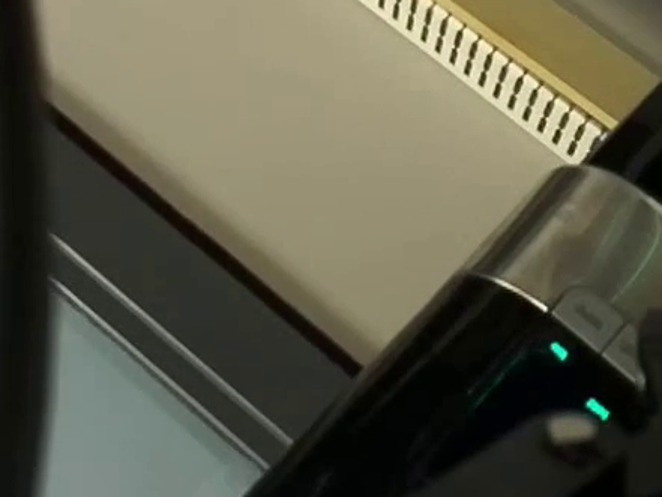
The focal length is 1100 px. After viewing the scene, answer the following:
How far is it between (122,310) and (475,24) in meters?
0.269

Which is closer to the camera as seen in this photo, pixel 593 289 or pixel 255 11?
pixel 593 289

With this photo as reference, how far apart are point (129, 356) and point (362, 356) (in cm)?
17.7

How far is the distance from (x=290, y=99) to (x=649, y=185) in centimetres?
44.9

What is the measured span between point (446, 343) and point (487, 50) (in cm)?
42.7

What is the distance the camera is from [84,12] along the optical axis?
761mm

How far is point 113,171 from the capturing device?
0.723 metres

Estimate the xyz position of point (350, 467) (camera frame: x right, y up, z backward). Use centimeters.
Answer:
(0.5, -5.1, -26.0)

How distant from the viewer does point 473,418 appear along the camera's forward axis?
0.866 feet

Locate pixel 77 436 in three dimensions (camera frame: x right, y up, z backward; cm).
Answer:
(-15.8, -12.0, -74.7)

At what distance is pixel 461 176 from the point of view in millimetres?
698

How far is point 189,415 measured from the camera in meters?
0.746

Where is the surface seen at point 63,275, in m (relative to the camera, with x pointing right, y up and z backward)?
(-0.156, -0.016, -0.701)

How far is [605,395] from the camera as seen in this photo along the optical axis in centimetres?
26.1

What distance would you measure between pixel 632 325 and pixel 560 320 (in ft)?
0.060

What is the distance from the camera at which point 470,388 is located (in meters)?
0.267

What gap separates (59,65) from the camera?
2.453 ft

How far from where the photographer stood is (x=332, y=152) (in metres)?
0.710

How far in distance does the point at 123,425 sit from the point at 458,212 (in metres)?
0.257

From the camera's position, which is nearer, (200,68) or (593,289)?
(593,289)
